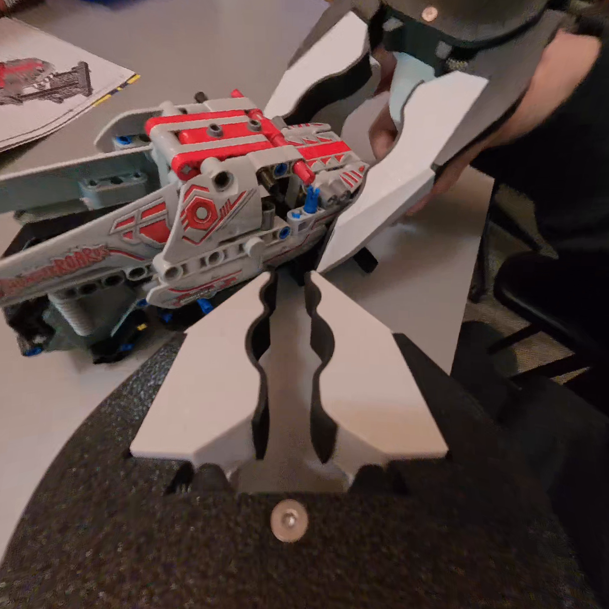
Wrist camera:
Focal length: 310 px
Q: what is distance between the spot at pixel column 354, row 100 and the open instruction booklet at column 2, row 98
Measure in cm. Tell me briefly.
A: Roughly 24.8 centimeters.
Q: Please tell me the depth of the spot at pixel column 260, row 167 as seen from the camera. Measure in cm. Tell me briefly.
A: Depth: 10.8 centimeters.
Q: If I'm looking through this camera, how far away is the open instruction booklet at column 2, row 98, in cm? Tell me briefly.
A: 21.4 centimeters from the camera.
Q: For this image, is the spot at pixel column 201, row 438 less than 3 centimeters away from the camera?
A: nope
